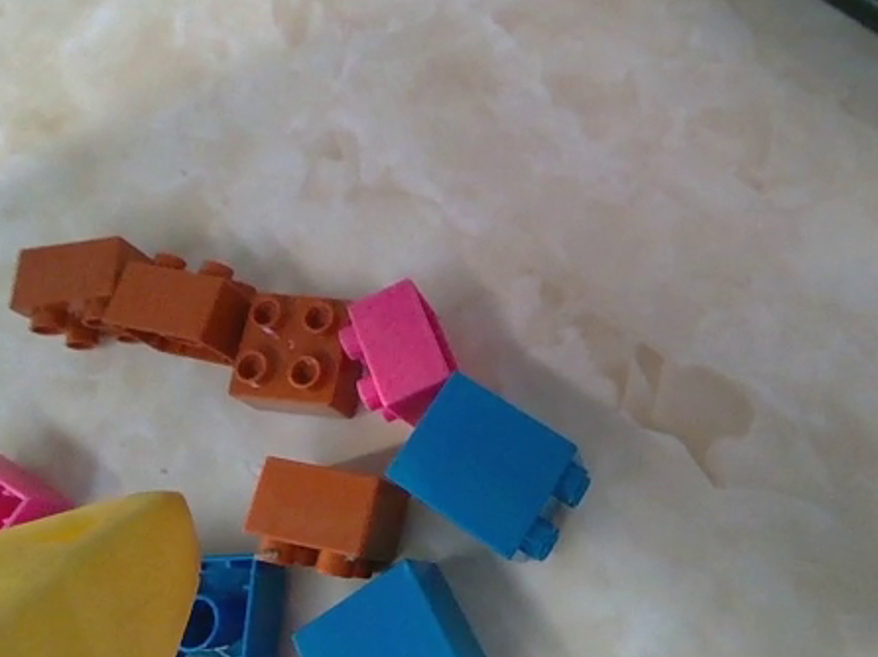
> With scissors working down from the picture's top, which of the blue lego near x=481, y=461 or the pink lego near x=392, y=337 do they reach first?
the pink lego
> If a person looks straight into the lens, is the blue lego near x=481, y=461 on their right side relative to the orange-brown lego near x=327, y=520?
no
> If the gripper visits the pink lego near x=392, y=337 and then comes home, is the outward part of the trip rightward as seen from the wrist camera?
no
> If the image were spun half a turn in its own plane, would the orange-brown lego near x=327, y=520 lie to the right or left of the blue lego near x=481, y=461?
right
